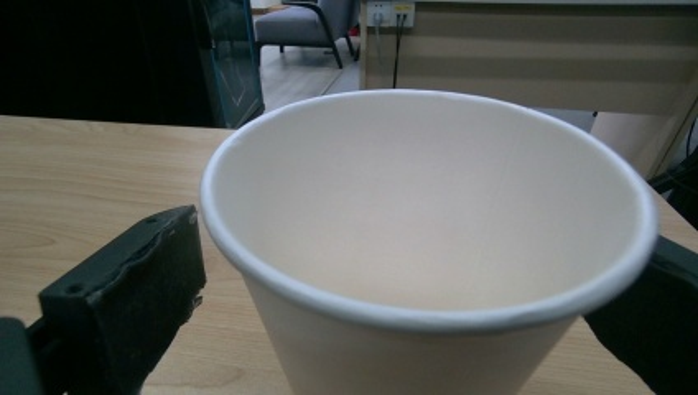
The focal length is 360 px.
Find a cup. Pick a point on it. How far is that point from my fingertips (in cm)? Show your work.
Where the fingertips would meet: at (376, 218), depth ~ 11.2 cm
Cup: at (430, 223), depth ~ 12.3 cm
Forward = object depth - fingertip depth = 12.3 - 11.2 = 1.1 cm
Right of the fingertips ~ 2.0 cm
Down from the fingertips ~ 0.2 cm
Distance = sqrt(forward**2 + right**2 + down**2) = sqrt(1.1**2 + 2.0**2 + 0.2**2) = 2.3 cm
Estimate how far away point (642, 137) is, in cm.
149.2
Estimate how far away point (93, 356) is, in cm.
5.7
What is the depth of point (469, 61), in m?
1.35
